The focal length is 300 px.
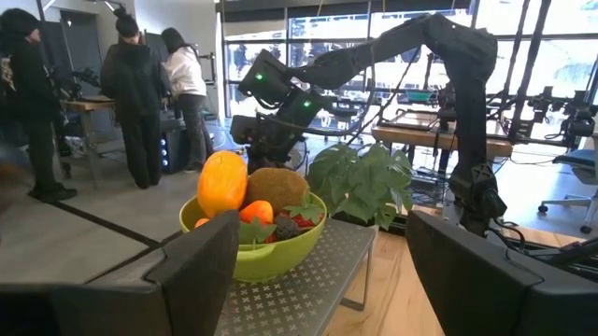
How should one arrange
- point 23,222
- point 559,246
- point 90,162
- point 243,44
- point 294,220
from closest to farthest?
point 294,220
point 559,246
point 23,222
point 90,162
point 243,44

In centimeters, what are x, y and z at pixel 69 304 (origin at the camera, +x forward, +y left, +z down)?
(3.6, 2.8, 1.6)

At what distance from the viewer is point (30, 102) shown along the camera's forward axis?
2582 millimetres

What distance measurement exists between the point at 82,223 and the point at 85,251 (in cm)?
46.6

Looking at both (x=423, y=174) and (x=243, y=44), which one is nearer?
(x=423, y=174)

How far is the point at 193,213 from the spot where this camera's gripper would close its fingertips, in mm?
234

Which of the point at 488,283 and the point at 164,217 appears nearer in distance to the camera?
the point at 488,283

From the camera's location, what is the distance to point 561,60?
10.428 ft

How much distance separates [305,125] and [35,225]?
2838mm

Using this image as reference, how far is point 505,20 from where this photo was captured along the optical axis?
129.90 inches

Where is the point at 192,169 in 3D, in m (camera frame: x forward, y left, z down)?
(3.608, 1.302, -0.017)

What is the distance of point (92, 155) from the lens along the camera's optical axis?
3021 millimetres

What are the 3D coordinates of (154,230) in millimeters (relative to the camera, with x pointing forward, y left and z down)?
(2330, 1134, 459)

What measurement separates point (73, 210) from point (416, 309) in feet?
10.003

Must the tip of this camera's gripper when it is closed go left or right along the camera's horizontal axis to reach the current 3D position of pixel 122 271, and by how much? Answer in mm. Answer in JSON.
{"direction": "left", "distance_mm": 47}

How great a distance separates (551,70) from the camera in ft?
10.597

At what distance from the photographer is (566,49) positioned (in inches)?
123.78

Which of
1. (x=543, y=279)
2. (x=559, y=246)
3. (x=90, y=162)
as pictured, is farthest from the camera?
(x=90, y=162)

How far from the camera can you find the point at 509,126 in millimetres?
1843

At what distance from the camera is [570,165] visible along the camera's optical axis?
2.495 meters

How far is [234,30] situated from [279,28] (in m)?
0.791

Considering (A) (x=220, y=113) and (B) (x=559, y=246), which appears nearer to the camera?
(B) (x=559, y=246)

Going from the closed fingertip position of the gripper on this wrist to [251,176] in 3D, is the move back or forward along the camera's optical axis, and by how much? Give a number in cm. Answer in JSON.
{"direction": "forward", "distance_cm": 22.0}

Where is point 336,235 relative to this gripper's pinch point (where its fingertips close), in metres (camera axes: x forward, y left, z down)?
(0.302, -0.039, 0.069)

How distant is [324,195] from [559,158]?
9.692 ft

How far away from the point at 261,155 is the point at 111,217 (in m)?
2.536

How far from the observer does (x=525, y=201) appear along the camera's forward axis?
8.696 ft
